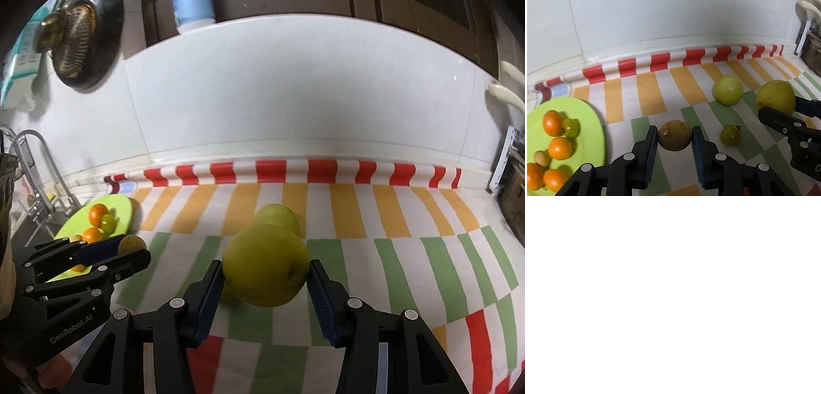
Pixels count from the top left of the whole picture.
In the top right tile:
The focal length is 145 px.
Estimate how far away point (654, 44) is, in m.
0.28
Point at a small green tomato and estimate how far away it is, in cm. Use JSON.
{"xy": [730, 135], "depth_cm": 16.9}
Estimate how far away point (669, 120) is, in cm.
21.1
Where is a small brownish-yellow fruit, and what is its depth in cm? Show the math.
Position in the image: (675, 138)
Edges: (675, 119), (675, 151)
Size in the image = 151 - 119 = 32 px
Real size ≈ 2.6 cm
Distance from the camera = focal length * real size / size in the image = 145 * 2.6 / 32 = 11.8 cm
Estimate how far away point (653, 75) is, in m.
0.29
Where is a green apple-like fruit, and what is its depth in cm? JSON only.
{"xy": [727, 90], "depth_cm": 21.5}
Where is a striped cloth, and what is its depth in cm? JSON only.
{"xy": [652, 93], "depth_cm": 24.9}
